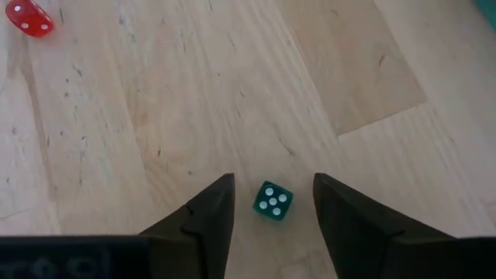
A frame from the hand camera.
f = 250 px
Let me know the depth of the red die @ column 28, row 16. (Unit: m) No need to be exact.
About 0.13 metres
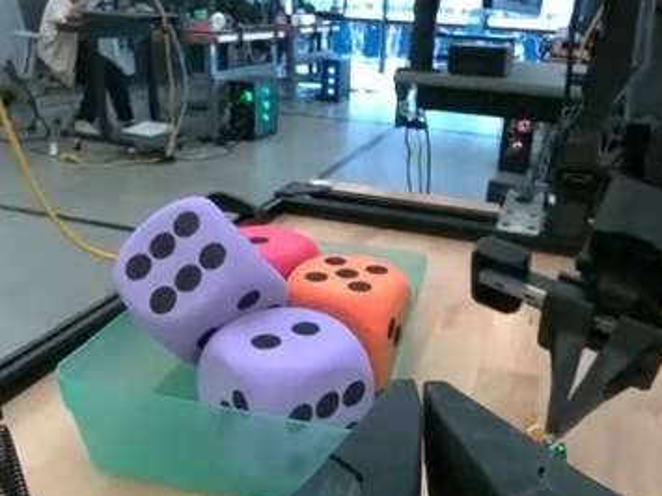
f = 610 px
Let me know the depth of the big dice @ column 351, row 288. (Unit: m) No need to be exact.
About 0.42 metres
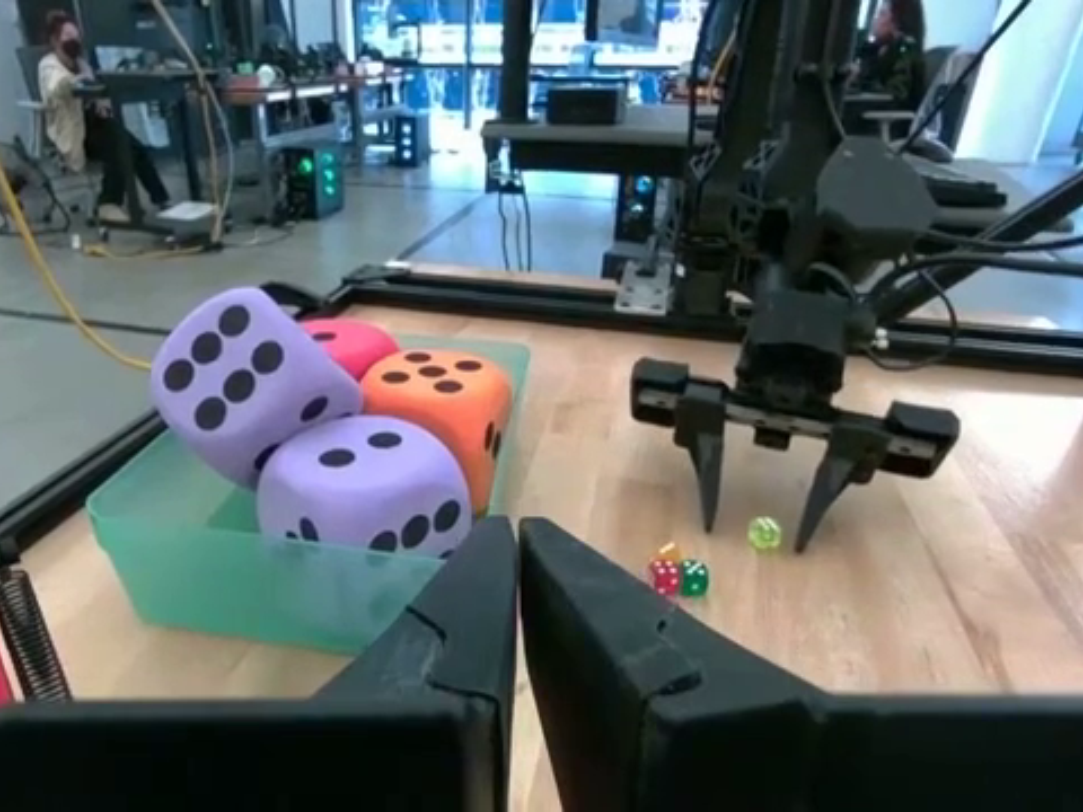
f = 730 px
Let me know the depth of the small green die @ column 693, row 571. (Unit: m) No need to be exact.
About 0.39 metres
